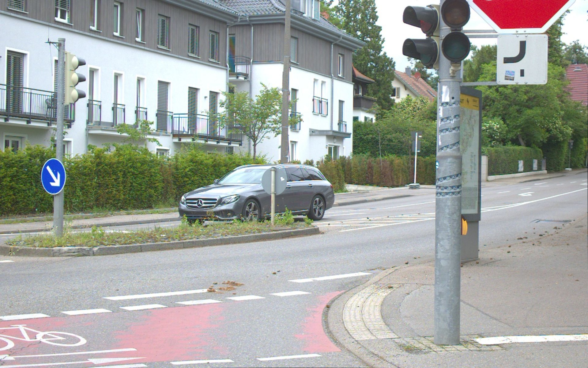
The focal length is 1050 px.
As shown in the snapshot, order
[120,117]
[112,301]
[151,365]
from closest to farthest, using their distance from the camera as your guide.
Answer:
[151,365] < [112,301] < [120,117]

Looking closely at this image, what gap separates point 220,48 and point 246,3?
894cm

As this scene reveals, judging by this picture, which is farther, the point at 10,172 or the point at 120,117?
the point at 120,117

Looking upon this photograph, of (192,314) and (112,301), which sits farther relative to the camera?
(112,301)

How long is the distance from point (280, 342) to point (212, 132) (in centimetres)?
4268

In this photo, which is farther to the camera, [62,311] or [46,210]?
[46,210]

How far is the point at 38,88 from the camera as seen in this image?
128ft

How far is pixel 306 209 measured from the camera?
26.1m

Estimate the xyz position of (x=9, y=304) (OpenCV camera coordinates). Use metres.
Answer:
(-3.00, 1.31, 11.13)

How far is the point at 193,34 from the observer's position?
1970 inches

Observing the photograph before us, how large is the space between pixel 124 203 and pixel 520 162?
51704mm

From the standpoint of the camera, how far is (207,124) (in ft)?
169

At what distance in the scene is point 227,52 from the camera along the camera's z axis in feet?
175

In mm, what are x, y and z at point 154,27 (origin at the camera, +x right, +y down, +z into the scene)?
(-6127, -6742, 46740)

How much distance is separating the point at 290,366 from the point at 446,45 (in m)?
3.04

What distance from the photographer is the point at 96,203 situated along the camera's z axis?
32339 millimetres

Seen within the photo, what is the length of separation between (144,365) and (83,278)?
19.6 feet

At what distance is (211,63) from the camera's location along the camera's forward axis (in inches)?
2028

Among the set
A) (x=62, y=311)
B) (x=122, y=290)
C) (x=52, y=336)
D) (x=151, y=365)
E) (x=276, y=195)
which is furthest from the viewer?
(x=276, y=195)

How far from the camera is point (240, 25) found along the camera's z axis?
177ft

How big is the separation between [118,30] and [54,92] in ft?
17.4

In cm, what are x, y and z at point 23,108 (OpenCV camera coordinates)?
(-987, -261, 3861)

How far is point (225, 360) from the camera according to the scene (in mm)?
8302
